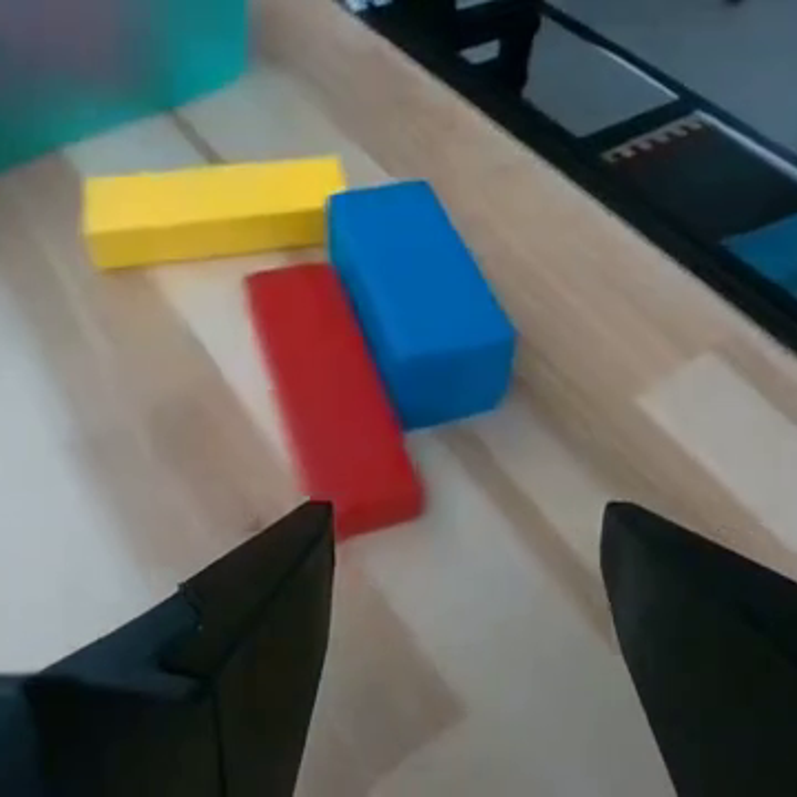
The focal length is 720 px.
Question: Which of the two, the red block at 335,399 or the yellow block at 215,211, is closer to the fingers of the gripper? Reply in plain English.
Answer: Of the red block at 335,399 and the yellow block at 215,211, the one the claw is nearest to is the red block.

Question: If the end effector travels 6.1 in straight along where it's pointed, does it stop short of the blue block at 421,299? (yes/no)
Answer: no

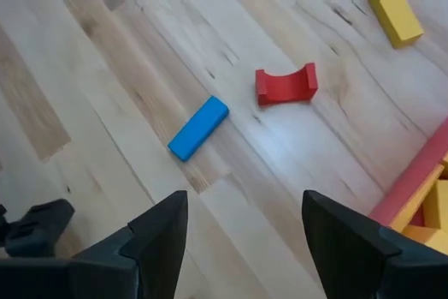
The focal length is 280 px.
Question: Which of the two, the red arch-shaped block at 285,84 or the yellow block at 395,19, is closer to the fingers of the gripper? Reply in plain English.
Answer: Of the red arch-shaped block at 285,84 and the yellow block at 395,19, the one the claw is nearest to is the red arch-shaped block.

Question: If the end effector travels 3 in straight along where it's pointed, does it stop short of the loose blue block at 198,126? (yes/no)
Answer: yes

